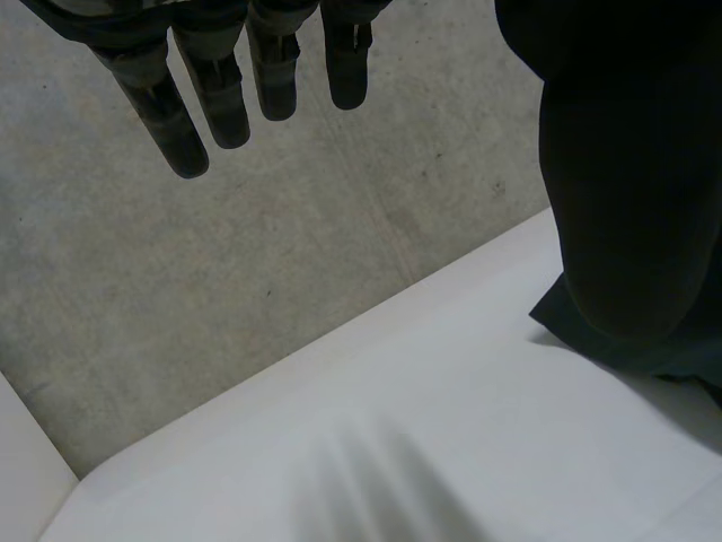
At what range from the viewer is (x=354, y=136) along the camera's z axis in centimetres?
68.9

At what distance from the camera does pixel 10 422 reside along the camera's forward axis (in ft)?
1.82

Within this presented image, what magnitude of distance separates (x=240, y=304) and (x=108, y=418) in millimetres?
248

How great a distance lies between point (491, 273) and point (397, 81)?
0.34m

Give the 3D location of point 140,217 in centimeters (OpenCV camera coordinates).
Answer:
(-31.4, -8.1, 62.5)

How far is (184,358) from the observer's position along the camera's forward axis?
655 millimetres

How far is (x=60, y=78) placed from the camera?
1.924ft

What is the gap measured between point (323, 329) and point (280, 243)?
0.492ft

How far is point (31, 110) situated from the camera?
582 millimetres

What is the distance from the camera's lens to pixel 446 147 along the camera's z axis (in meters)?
0.73

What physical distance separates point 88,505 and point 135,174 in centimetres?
42.5

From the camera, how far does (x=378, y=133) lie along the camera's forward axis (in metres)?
0.70

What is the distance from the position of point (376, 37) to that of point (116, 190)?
17.64 inches

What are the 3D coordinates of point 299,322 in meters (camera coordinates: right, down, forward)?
(-0.098, 0.074, 0.692)

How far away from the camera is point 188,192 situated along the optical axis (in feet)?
2.09

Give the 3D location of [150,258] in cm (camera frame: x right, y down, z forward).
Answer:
(-30.3, -2.4, 63.2)

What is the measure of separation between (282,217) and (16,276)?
1.205 ft

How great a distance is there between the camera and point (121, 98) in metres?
0.61
